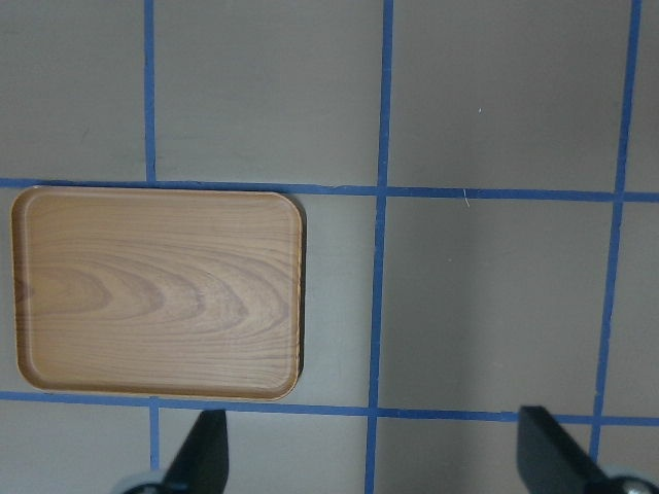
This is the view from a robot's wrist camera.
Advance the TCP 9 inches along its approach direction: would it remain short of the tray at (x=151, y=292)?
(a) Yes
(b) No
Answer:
a
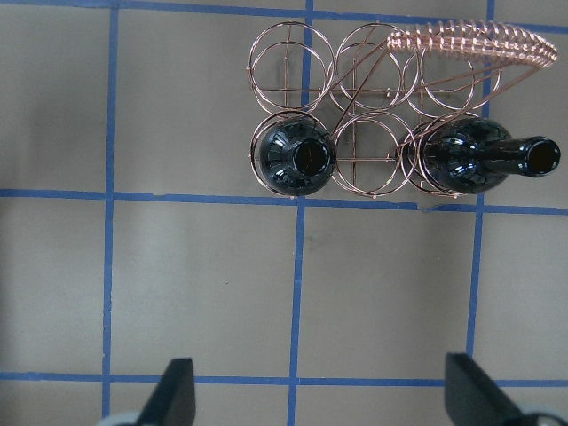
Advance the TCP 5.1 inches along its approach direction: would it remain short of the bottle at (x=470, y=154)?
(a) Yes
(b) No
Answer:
a
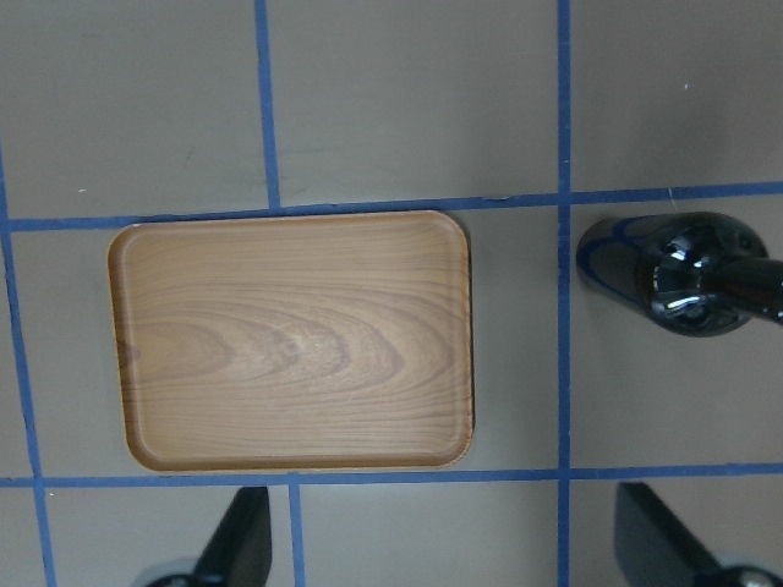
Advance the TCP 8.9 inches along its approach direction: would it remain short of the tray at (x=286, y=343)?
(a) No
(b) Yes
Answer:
b
